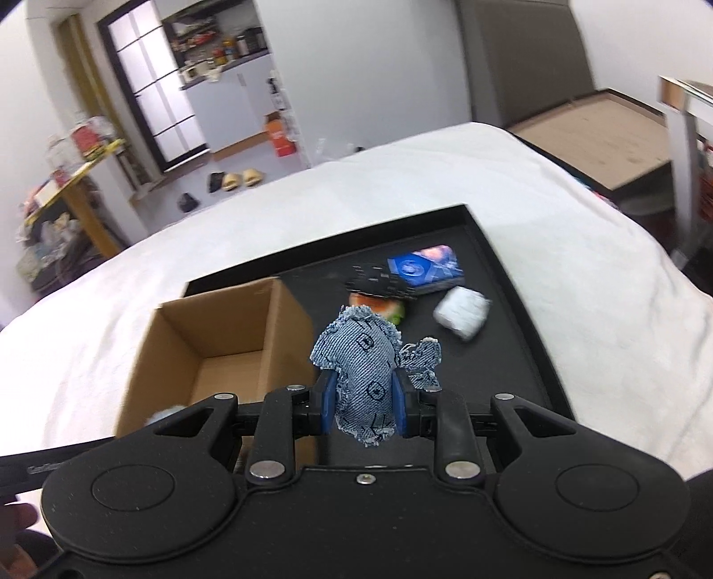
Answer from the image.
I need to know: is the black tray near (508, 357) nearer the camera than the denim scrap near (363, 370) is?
no
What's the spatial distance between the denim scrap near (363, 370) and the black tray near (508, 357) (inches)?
8.1 in
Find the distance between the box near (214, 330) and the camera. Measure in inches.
12.3 in
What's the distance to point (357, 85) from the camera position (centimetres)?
131.6 cm
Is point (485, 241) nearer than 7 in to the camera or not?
no
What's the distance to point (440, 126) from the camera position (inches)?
60.2 in
